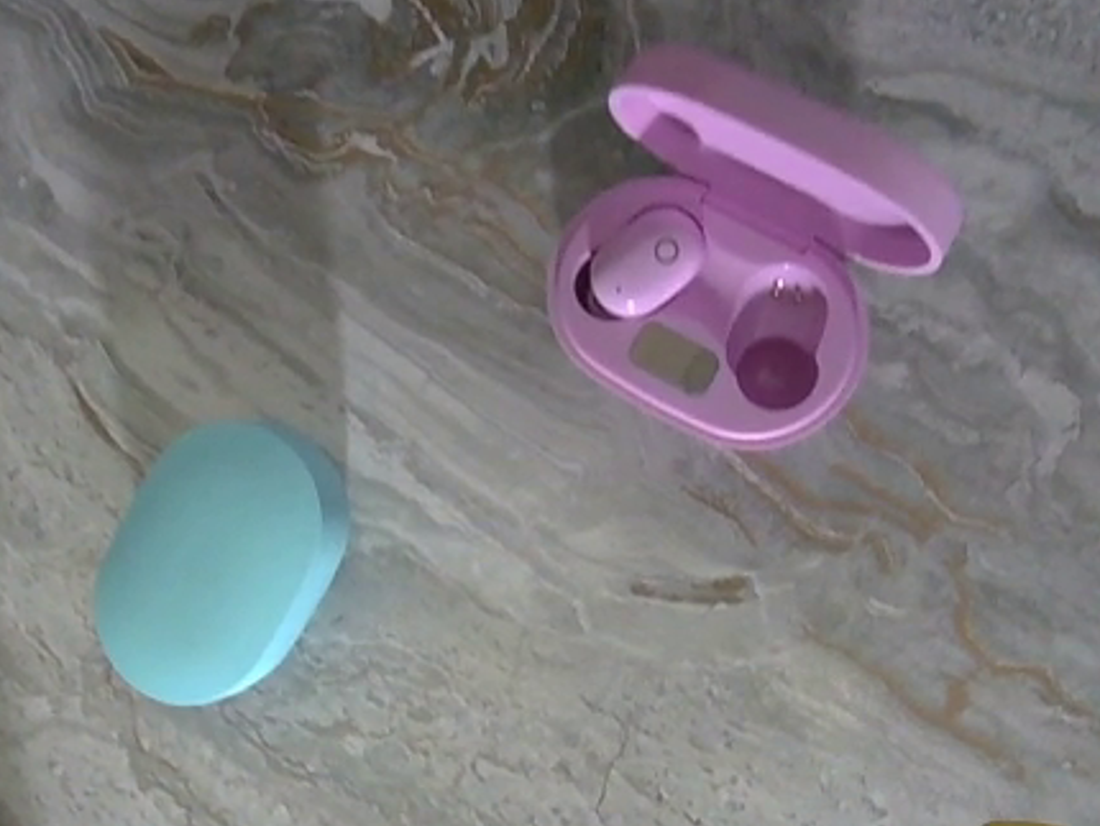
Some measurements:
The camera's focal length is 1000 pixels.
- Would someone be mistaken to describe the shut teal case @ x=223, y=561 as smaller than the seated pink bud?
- Yes
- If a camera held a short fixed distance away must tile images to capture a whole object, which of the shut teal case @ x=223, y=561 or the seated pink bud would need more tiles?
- The shut teal case
